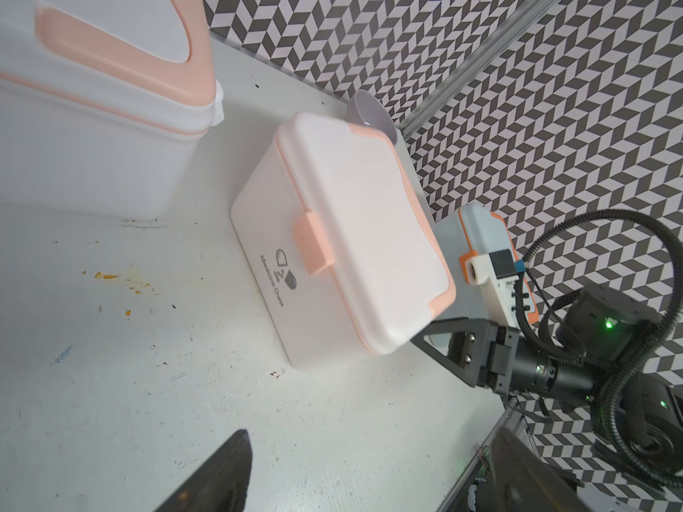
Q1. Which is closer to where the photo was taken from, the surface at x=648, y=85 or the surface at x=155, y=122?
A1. surface at x=155, y=122

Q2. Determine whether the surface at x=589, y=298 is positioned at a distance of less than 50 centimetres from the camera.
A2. Yep

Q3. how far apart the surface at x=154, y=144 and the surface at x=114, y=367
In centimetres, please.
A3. 16.8

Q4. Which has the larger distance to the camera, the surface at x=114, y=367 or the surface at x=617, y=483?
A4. surface at x=617, y=483

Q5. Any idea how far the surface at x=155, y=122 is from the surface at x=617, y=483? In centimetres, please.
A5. 94.2

